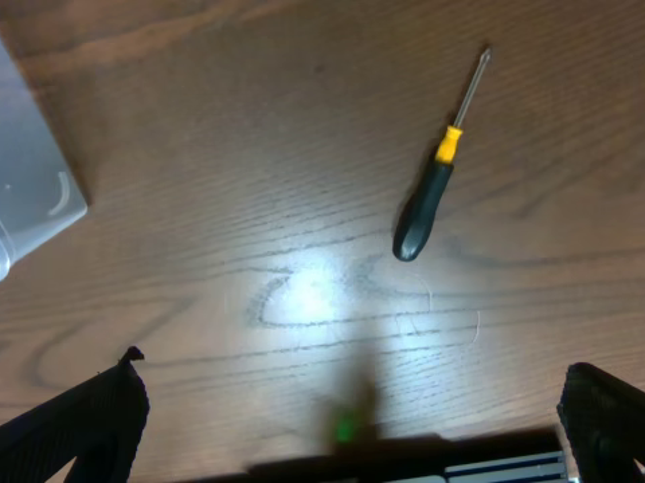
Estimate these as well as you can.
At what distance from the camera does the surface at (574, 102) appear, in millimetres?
roughly 269 millimetres
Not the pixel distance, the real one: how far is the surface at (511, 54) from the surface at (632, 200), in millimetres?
roughly 132 millimetres
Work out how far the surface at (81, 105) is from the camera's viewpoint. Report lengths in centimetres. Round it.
roughly 32 centimetres
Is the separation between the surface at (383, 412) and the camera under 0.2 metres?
no
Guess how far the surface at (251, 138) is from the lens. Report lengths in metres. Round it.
roughly 0.31 metres
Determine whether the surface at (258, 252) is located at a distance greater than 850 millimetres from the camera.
no
